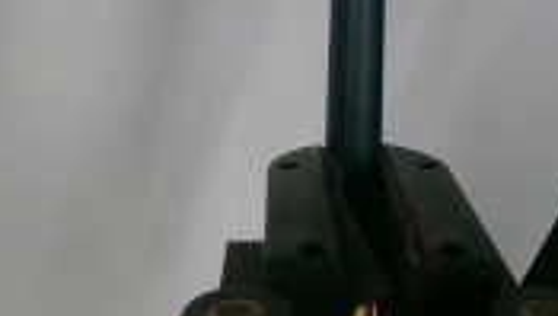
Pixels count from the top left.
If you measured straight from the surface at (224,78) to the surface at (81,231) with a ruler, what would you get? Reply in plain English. Just about 54 millimeters.
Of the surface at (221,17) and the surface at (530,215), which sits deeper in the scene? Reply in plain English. My answer is the surface at (530,215).
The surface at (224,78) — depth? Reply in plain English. Depth: 166 millimeters.
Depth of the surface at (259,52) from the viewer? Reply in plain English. I'd estimate 165 millimeters.
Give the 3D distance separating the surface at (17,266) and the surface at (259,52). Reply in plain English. Close to 83 millimeters.
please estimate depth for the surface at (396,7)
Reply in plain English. Its depth is about 164 millimeters.
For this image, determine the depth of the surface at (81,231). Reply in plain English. I'd say 176 millimeters.
